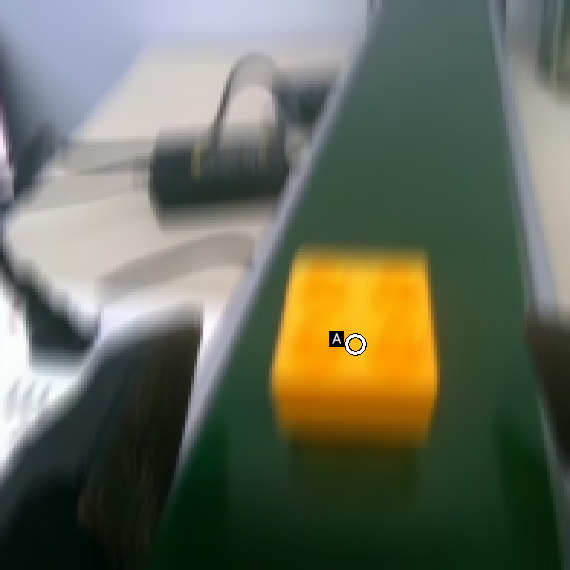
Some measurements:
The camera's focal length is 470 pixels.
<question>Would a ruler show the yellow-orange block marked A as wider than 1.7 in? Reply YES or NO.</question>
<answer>NO</answer>
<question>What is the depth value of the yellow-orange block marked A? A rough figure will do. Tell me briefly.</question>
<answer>From the viewpoint of this photo, the yellow-orange block marked A is 4 in away.</answer>
